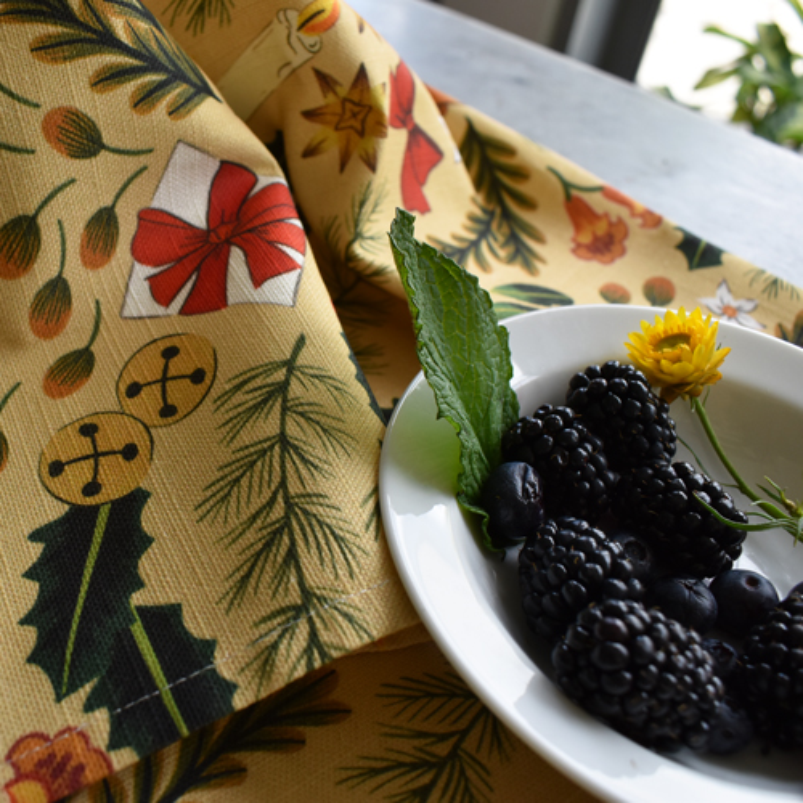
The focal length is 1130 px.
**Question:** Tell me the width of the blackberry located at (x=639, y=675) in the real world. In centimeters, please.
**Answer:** Roughly 1.9 centimetres.

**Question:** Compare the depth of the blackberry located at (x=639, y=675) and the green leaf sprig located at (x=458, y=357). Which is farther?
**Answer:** Looks like the green leaf sprig.

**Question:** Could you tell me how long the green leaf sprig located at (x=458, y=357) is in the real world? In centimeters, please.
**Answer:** Around 6.3 centimetres long.

